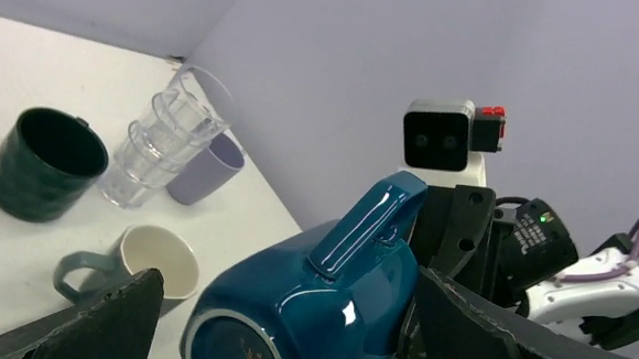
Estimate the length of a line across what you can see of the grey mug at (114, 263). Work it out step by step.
Actual span ≈ 11.7 cm
Edges: (64, 257), (198, 275)
Apparent span = √((198 − 64)² + (275 − 257)²) = 135 px
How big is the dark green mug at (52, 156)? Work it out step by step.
Actual span ≈ 11.8 cm
Edges: (15, 216), (78, 118)
Apparent span = √((78 − 15)² + (216 − 118)²) = 117 px
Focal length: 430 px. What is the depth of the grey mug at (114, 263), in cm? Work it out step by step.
Depth = focal length × actual span ÷ apparent span = 430 × 11.7 ÷ 135 = 37.3 cm
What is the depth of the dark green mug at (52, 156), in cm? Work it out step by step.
Depth = focal length × actual span ÷ apparent span = 430 × 11.8 ÷ 117 = 43.4 cm
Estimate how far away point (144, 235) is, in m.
0.400
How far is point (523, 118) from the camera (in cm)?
74.8
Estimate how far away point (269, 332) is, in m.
0.143
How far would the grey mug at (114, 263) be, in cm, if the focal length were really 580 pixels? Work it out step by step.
Depth = focal length × actual span ÷ apparent span = 580 × 11.7 ÷ 135 = 50.3 cm
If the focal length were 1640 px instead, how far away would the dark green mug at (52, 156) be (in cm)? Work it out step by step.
Depth = focal length × actual span ÷ apparent span = 1640 × 11.8 ÷ 117 = 165.4 cm
